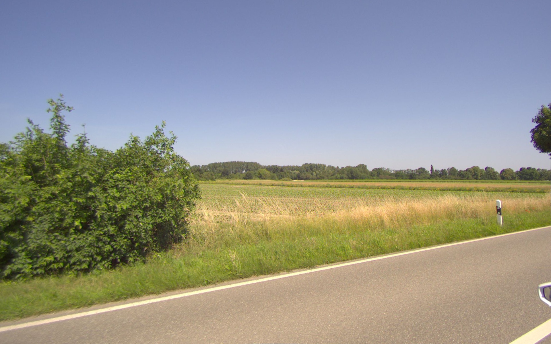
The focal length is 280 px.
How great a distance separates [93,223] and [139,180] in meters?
1.05

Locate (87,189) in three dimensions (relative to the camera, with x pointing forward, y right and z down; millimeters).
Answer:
(4829, -3245, 258)

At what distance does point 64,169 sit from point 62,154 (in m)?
0.52

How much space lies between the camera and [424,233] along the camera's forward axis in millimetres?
7353

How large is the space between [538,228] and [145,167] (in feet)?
37.5

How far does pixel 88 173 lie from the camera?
4.52 m

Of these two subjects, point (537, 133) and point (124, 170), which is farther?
point (537, 133)

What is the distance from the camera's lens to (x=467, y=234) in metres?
7.89

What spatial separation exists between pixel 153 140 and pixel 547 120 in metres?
34.5

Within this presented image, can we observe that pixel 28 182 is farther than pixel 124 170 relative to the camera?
No

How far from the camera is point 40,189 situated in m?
4.79

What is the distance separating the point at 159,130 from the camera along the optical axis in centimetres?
664

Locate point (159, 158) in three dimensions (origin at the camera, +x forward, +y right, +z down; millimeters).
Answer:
(6766, -2821, -358)

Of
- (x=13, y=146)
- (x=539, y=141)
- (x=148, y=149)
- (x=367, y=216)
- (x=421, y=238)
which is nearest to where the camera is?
(x=13, y=146)

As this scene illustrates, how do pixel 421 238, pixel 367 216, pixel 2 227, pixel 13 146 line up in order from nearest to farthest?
pixel 2 227 → pixel 13 146 → pixel 421 238 → pixel 367 216

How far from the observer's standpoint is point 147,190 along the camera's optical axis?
532cm

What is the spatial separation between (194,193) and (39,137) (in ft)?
9.52

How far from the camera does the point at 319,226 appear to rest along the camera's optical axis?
313 inches

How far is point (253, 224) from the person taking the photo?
7591 millimetres

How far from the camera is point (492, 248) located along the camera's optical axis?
6362 millimetres

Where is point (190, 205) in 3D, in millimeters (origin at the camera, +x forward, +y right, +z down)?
(6286, -1935, 681)

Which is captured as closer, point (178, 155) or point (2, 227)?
point (2, 227)

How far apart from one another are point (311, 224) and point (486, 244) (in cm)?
416
